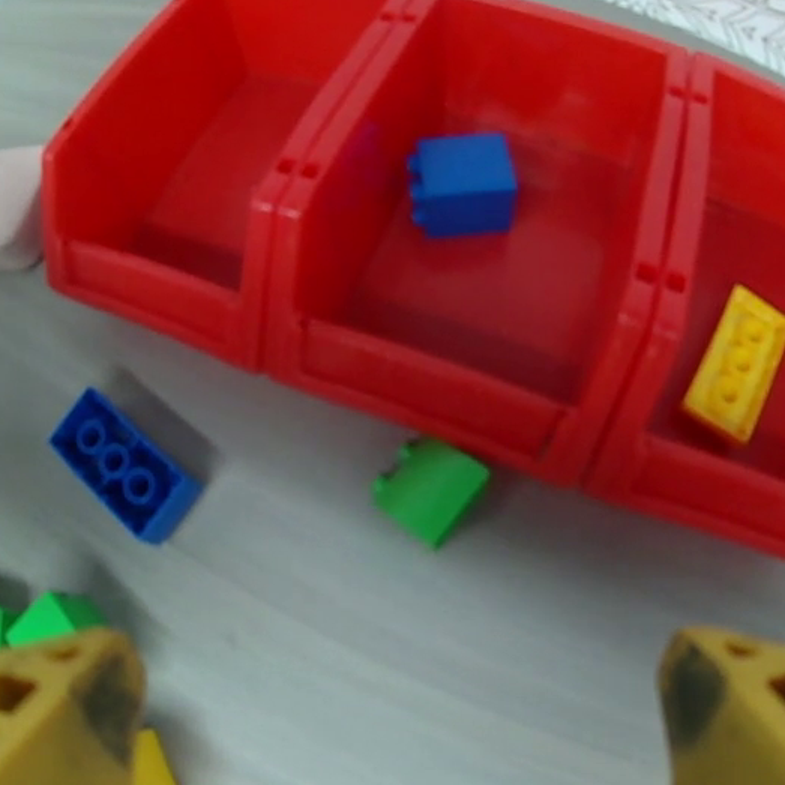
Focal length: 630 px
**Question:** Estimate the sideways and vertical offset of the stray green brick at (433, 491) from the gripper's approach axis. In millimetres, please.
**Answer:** Right by 6 millimetres and down by 49 millimetres.

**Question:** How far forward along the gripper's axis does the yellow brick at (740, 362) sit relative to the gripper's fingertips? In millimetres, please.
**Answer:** 149 millimetres.

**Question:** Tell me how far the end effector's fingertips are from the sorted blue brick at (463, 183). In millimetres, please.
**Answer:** 200 millimetres.

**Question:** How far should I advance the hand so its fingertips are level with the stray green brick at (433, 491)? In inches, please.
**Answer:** 4.3 inches.

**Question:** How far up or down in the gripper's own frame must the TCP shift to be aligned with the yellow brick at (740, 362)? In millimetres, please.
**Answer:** Down by 22 millimetres.

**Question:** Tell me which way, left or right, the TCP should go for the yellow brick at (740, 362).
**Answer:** Right.

